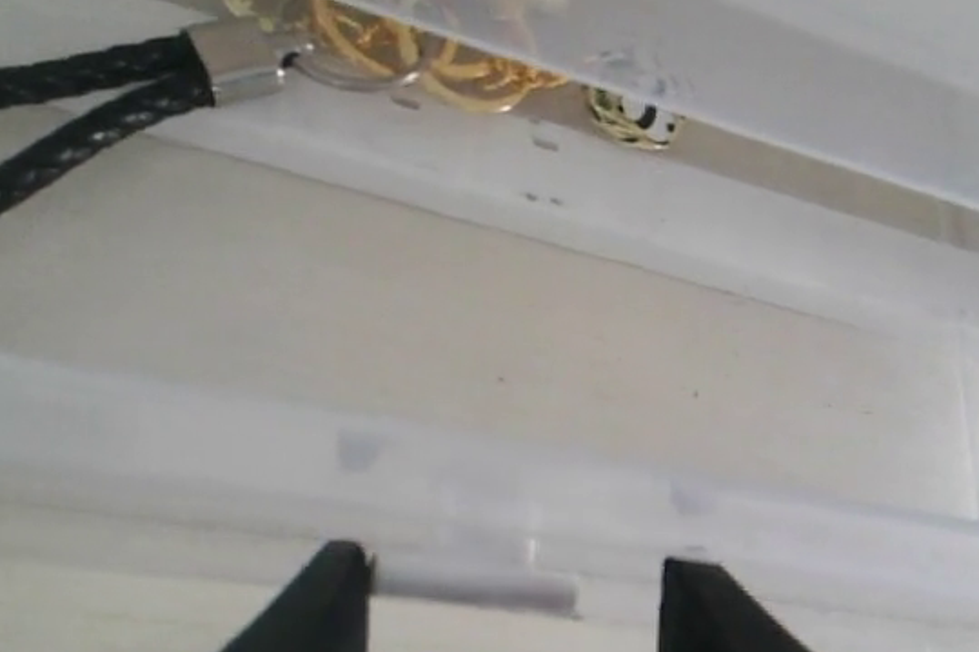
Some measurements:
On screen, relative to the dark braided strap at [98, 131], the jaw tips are lower.
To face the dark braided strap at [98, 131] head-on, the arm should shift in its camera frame up.
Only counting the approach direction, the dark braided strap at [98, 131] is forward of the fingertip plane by 6.0 cm.
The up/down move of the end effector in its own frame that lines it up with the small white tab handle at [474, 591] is 2.1 cm down.
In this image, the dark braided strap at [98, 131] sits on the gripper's left.
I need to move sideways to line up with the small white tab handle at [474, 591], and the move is 1.0 cm to the left.
